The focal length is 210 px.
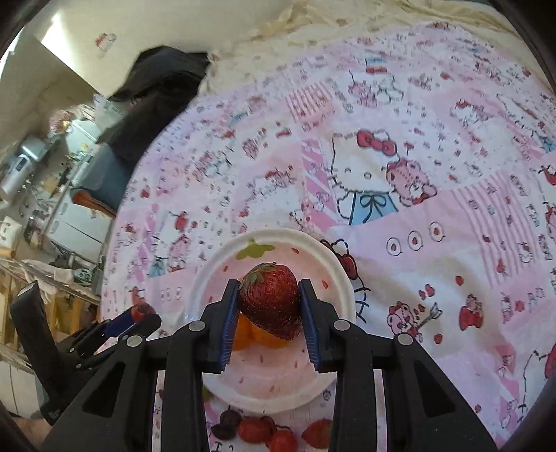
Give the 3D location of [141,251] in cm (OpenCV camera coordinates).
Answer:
(-23.7, 3.9, 34.5)

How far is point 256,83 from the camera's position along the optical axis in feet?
1.784

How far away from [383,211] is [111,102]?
4.041ft

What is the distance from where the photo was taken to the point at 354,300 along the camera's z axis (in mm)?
160

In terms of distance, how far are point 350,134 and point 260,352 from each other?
28.4 cm

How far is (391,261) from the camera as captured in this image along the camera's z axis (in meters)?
0.162

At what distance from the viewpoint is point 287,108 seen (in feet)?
1.136

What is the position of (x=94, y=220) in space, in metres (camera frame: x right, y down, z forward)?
(-2.092, -0.125, 1.931)

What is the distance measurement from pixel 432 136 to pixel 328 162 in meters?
0.141

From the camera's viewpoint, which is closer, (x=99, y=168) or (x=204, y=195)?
(x=204, y=195)

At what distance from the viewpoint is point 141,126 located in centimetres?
58.1

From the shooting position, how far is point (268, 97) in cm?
41.2

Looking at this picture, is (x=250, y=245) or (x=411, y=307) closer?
(x=411, y=307)

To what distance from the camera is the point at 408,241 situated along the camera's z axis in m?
0.160

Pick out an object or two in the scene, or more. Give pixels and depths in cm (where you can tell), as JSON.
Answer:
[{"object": "dark grape", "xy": [226, 422]}, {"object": "oranges", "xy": [243, 334], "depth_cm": 19.1}, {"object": "plate", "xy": [334, 275], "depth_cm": 18.6}, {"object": "strawberry", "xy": [270, 301], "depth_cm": 10.8}]

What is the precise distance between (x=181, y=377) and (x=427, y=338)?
179mm

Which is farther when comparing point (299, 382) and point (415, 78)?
point (415, 78)

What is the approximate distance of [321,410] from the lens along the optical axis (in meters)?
0.140
